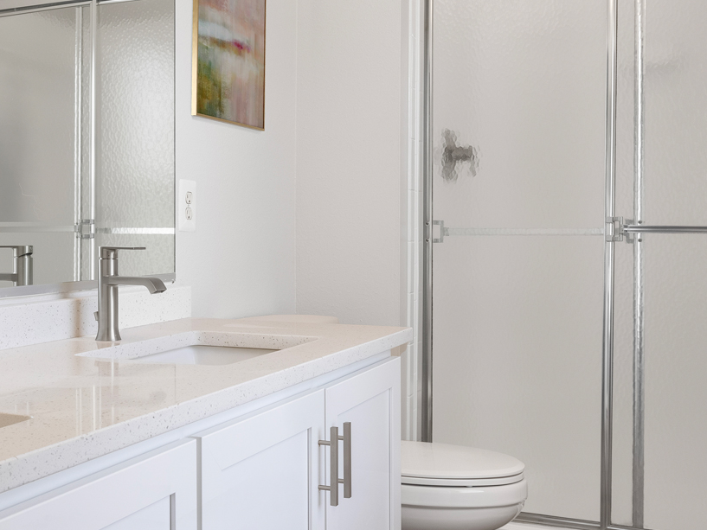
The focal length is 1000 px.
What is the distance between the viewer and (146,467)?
1269 millimetres

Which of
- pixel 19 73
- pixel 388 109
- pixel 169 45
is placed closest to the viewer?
pixel 19 73

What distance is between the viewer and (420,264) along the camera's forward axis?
317 cm

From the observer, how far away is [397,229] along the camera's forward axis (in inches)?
117

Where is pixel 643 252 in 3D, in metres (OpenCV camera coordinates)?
(0.82, -0.04, 3.03)

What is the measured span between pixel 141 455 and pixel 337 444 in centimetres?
71

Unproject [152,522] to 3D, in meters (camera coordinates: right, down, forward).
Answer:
(-0.26, 0.33, 1.29)

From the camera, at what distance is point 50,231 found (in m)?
1.91

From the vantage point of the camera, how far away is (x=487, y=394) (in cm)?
319

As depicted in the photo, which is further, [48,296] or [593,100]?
[593,100]

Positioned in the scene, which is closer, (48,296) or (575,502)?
(48,296)

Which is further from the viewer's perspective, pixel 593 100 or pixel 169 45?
pixel 593 100

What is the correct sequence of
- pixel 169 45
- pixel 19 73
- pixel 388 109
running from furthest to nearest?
pixel 388 109 > pixel 169 45 > pixel 19 73

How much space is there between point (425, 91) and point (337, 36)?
348 millimetres

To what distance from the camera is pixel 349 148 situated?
2.99m

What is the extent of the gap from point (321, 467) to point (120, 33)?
100cm

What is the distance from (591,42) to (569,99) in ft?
0.58

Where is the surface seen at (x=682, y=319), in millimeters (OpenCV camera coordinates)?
(914, 148, 3019)

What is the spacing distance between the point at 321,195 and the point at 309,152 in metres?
0.14

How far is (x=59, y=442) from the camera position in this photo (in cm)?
106

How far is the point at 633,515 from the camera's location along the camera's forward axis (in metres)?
3.06

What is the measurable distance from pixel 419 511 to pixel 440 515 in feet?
0.16

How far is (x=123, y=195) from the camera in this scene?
6.96ft
